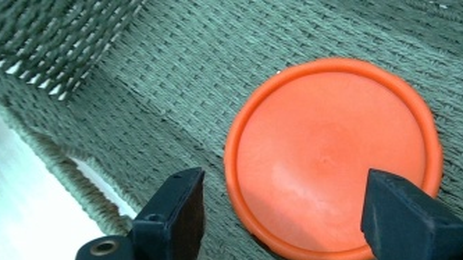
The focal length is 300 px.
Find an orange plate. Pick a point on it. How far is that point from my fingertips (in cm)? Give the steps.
Where the fingertips would meet: at (278, 184), depth ≈ 11.2 cm
Orange plate: at (332, 121), depth ≈ 22.6 cm
Forward = object depth − fingertip depth = 22.6 − 11.2 = 11.4 cm
Right of the fingertips ≈ 5.0 cm
Down from the fingertips ≈ -4.0 cm
Distance = √(forward² + right² + down²) = √(11.4² + 5.0² + (-4.0)²) = 13.1 cm
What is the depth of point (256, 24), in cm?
28.5
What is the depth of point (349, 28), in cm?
25.6
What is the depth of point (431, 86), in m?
0.224
